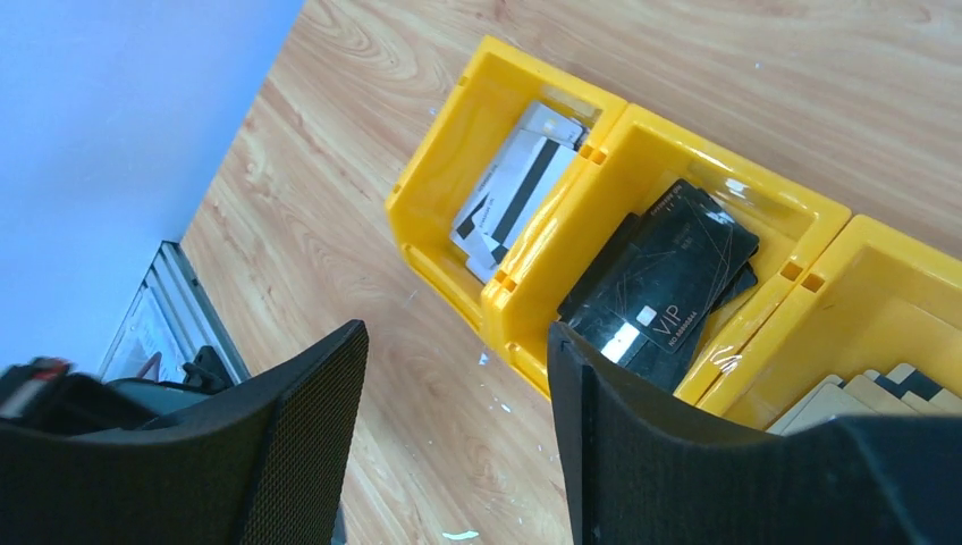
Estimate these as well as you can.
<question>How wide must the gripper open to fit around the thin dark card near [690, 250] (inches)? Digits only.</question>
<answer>2.5</answer>
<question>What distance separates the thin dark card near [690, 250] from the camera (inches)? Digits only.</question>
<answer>11.8</answer>
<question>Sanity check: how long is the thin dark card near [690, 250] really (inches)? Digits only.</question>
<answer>3.5</answer>
